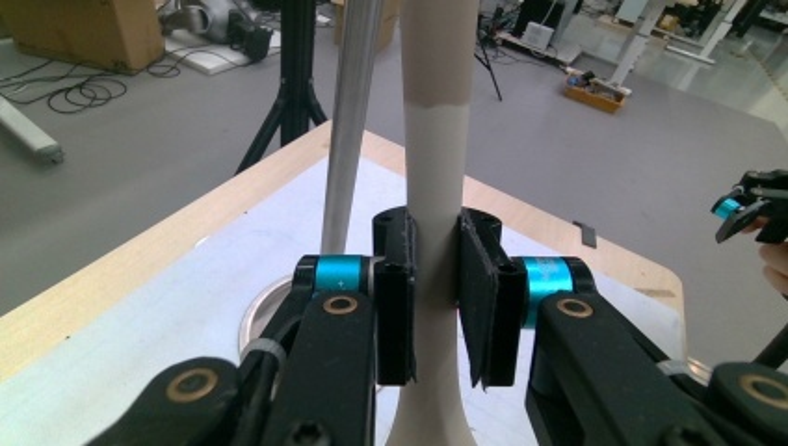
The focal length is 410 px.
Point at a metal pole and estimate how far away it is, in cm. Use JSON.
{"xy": [357, 71], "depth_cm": 20.2}
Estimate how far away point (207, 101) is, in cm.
181.5
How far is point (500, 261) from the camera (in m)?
0.080
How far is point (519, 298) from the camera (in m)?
0.076
